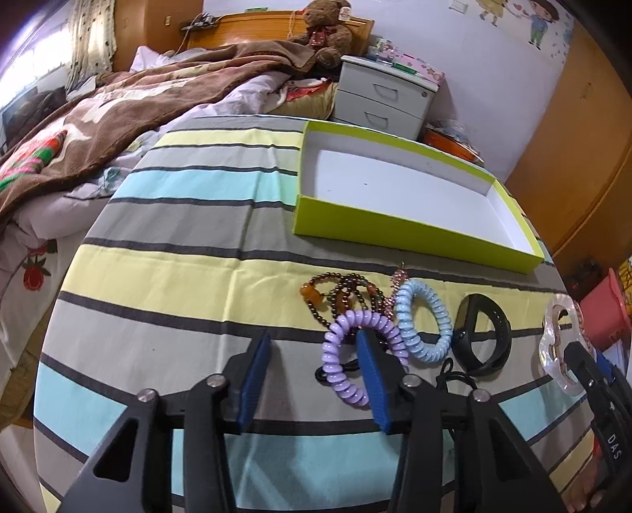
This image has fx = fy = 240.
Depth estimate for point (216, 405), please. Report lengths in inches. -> approx. 2.6 inches
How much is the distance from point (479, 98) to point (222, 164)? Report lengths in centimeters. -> approx. 143.9 centimeters
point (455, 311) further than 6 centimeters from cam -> yes
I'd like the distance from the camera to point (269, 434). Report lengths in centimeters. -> approx. 10.0 centimeters
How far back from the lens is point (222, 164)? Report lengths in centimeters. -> approx. 21.4 centimeters
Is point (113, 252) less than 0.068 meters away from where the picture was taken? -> no
